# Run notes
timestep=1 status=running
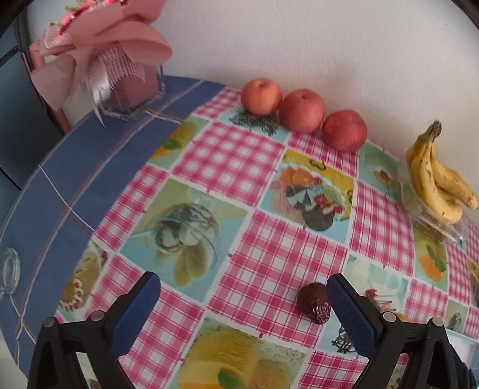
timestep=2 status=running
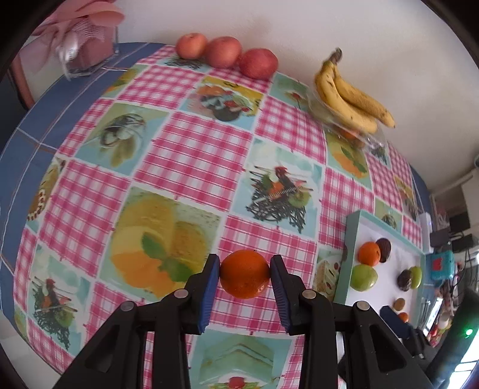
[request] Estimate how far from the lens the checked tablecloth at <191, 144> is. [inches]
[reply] 8.5in from the camera.
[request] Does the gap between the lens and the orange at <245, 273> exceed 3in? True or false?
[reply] true
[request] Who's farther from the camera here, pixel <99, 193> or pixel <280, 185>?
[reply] Pixel <280, 185> is the more distant one.
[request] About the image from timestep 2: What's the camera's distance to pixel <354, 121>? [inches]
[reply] Close to 9.9in.
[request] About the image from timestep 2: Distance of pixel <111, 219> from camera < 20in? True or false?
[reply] true
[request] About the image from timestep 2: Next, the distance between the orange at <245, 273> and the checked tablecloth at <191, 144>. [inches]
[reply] It's about 7.0in.
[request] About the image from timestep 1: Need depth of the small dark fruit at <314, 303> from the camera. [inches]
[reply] Depth: 6.0in.
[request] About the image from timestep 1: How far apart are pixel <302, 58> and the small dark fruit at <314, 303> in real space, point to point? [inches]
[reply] Just about 14.6in.
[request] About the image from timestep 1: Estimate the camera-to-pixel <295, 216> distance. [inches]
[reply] I'd say 8.8in.
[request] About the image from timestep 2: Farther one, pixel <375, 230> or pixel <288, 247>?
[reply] That would be pixel <375, 230>.
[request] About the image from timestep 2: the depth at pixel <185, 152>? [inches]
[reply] The camera is 8.3in from pixel <185, 152>.
